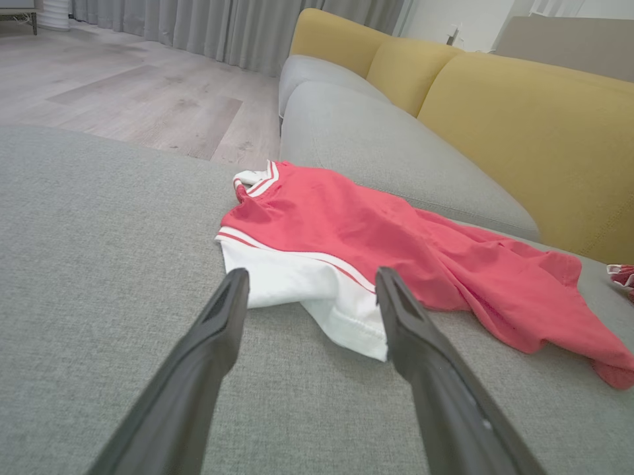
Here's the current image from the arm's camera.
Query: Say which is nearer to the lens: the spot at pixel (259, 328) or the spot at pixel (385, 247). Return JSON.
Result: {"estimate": "spot at pixel (259, 328)"}
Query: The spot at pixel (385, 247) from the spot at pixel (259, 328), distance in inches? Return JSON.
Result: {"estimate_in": 4.8}
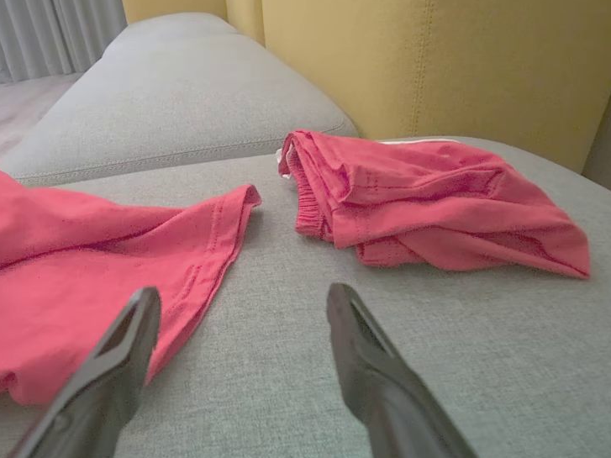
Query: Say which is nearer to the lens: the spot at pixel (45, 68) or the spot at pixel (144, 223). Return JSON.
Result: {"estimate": "spot at pixel (144, 223)"}
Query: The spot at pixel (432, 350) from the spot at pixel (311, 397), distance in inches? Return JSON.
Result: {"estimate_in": 2.5}
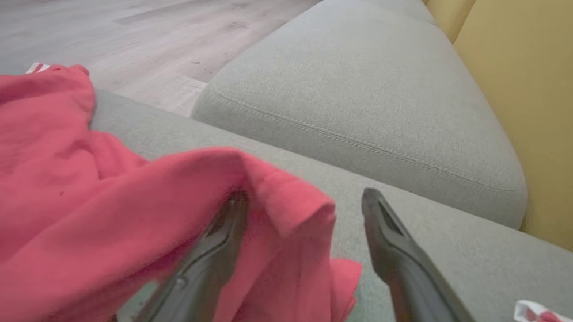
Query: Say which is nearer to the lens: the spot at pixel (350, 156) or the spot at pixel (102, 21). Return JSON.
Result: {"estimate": "spot at pixel (350, 156)"}
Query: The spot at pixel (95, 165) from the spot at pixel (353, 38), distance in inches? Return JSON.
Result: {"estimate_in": 25.0}
